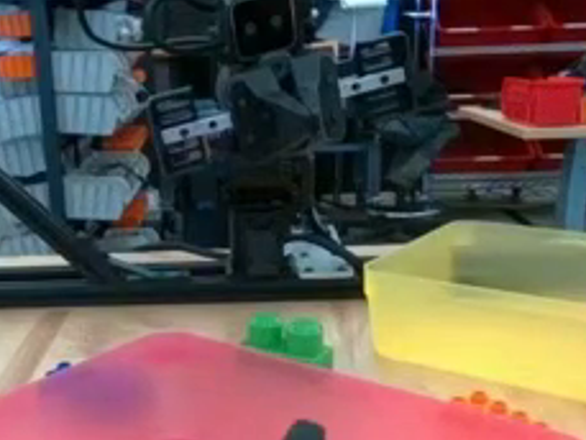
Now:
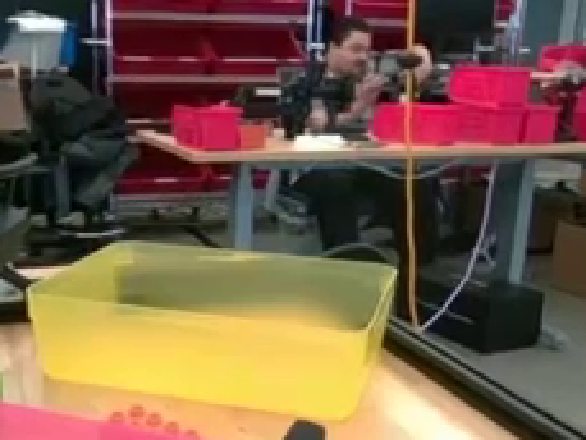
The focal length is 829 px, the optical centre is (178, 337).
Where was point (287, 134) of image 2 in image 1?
out of view
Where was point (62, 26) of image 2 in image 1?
[385, 0]
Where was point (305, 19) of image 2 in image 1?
out of view
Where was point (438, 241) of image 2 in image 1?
out of view
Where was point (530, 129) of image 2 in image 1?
out of view
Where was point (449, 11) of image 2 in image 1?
out of view
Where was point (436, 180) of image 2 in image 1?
out of view
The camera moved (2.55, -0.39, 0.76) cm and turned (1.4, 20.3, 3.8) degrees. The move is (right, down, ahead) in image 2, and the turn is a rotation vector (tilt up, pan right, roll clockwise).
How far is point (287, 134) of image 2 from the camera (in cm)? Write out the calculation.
Same point in image 1: out of view, so can't triangulate
Depth ≈ 297.8 cm
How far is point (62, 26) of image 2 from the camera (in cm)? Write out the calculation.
Same point in image 1: (385, 0)
Lens distortion: small
Without the rotation = (385, 0) rotated by (-1.4, -20.3, -3.8) degrees = (65, 27)
Disparity in x = 65 - 62 = 3 px, too small to triangulate
Depth ≈ 388.2 cm
